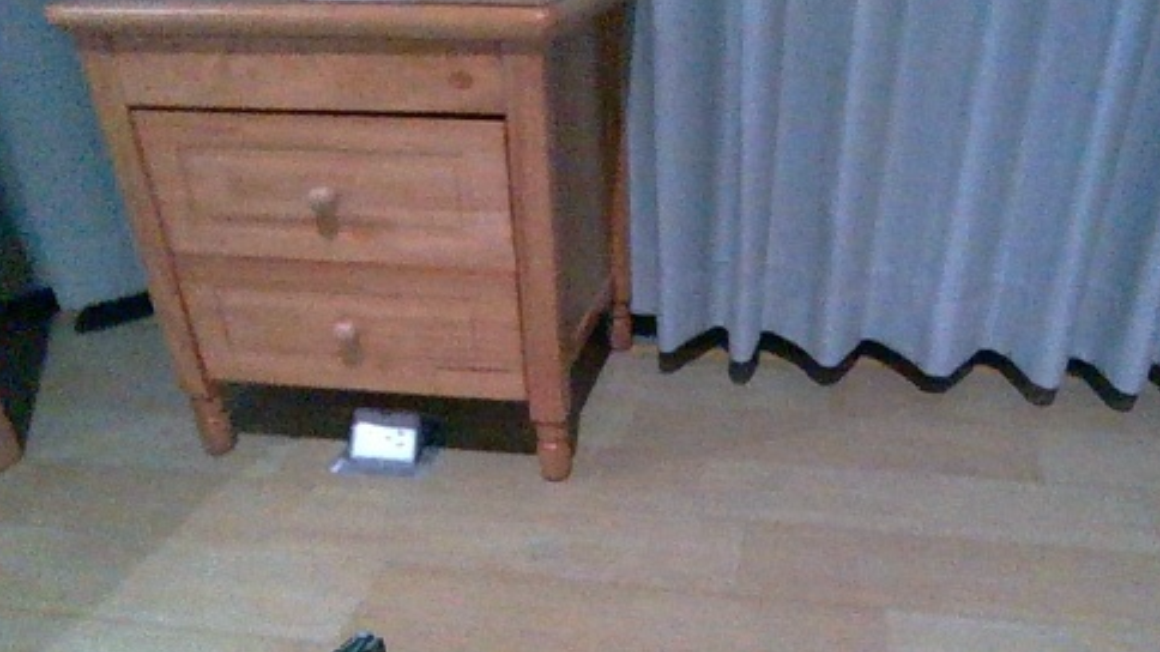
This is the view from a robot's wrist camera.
the drawer at (327, 188) major axis length:
35cm
the drawer at (327, 188) width (real):
14cm
